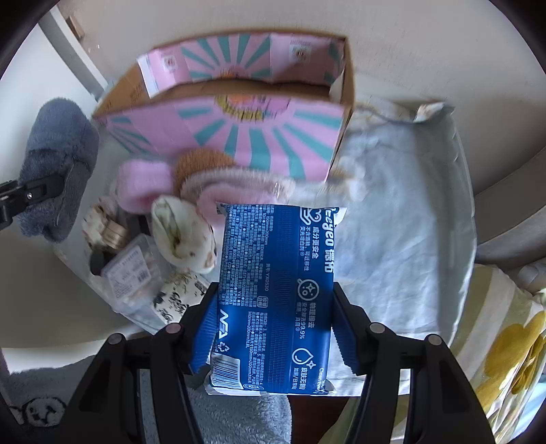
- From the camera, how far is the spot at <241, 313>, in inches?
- 3.8in
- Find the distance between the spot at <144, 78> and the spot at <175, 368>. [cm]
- 43.9cm
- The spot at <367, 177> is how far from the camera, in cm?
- 24.6cm
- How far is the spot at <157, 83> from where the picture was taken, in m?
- 0.291m
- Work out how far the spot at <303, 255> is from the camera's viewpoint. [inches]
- 4.1in
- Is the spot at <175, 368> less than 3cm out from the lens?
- no
